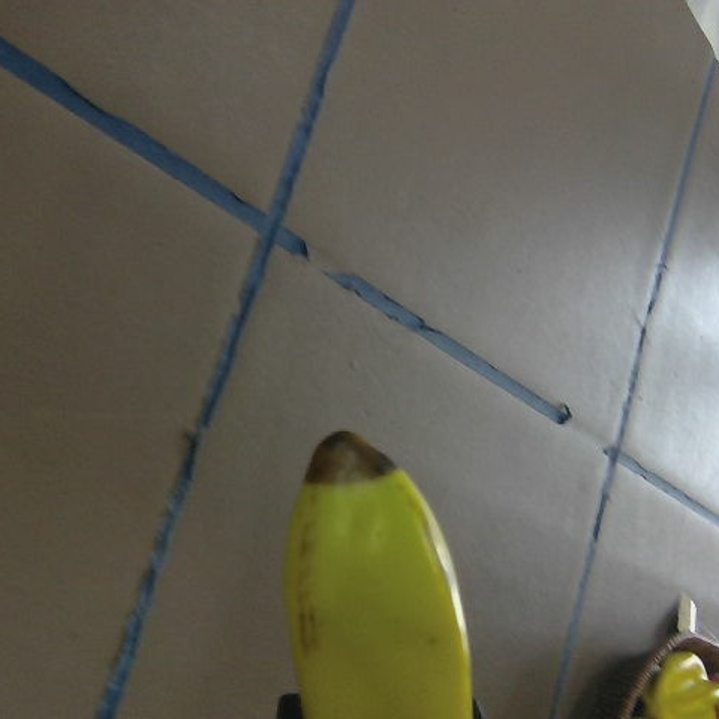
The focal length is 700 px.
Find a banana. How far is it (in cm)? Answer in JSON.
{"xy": [376, 614], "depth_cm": 13.2}
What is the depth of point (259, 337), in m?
0.353
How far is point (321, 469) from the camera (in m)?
0.151
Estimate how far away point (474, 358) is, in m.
0.466
